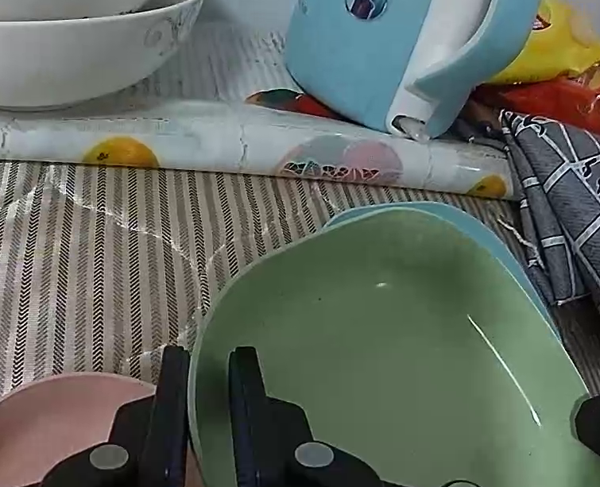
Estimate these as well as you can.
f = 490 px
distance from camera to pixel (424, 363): 171 mm
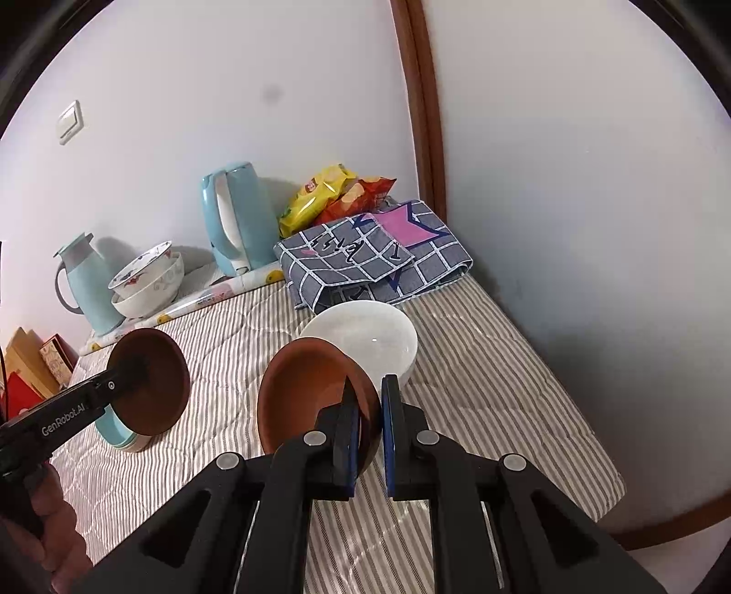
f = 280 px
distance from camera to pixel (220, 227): 378 mm
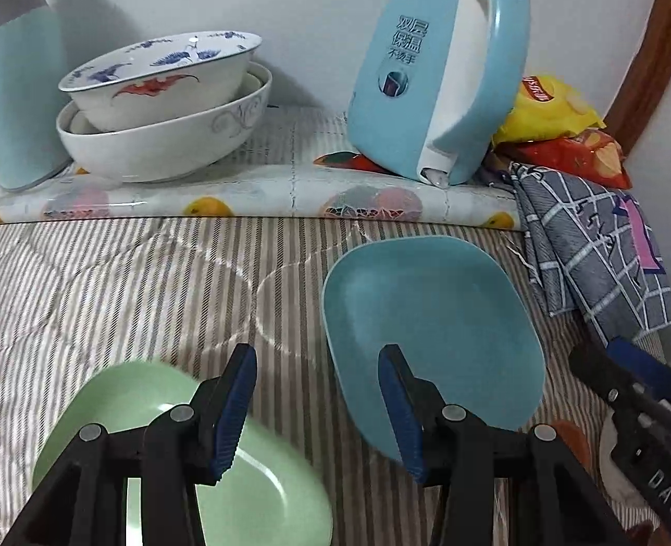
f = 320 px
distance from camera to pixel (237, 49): 244 mm
